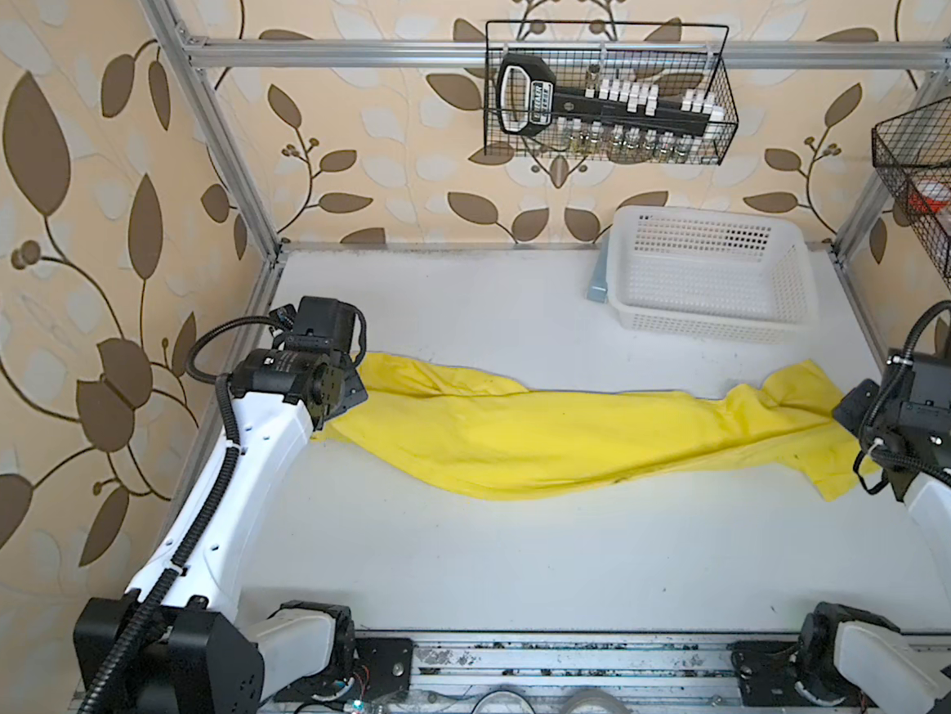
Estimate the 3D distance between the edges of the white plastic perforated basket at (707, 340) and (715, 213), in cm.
26.9
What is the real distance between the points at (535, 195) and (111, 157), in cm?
68.1
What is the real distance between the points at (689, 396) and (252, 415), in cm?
70.5
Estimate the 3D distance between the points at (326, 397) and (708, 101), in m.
0.63
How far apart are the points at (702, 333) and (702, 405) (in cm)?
14.5
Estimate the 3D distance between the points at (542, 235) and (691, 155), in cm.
41.7
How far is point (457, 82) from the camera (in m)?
0.99
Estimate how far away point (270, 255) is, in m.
1.26
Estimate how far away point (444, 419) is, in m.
0.92
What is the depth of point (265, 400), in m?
0.52
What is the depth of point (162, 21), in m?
0.88
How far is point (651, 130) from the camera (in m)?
0.88
